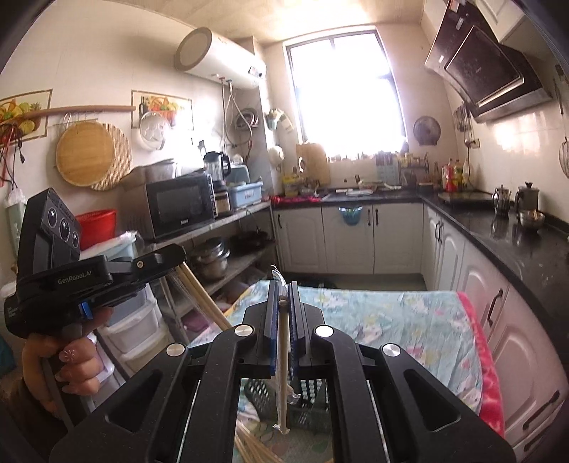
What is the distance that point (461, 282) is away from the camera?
2.244 ft

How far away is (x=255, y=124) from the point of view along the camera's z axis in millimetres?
1926

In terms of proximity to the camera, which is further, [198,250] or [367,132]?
[367,132]

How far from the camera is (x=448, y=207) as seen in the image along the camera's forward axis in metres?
0.929

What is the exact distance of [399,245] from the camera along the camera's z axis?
5.080 ft

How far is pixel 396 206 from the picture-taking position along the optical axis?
1.478 m

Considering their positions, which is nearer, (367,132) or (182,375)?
(182,375)

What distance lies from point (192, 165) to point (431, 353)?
1746 millimetres

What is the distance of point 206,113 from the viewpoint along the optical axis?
63.11 inches

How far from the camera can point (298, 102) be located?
84.55 inches

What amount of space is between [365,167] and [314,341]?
2189mm

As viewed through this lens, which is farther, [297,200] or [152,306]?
[297,200]

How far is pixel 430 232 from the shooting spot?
4.063ft

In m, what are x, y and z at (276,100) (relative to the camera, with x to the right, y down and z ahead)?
(-0.071, -1.491, 2.125)

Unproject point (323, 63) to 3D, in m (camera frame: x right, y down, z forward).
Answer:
(0.463, -1.947, 1.897)

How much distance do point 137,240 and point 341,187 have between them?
6.166 ft

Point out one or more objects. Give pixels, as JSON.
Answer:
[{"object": "green basket", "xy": [306, 402]}]

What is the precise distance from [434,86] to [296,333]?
8.262 feet
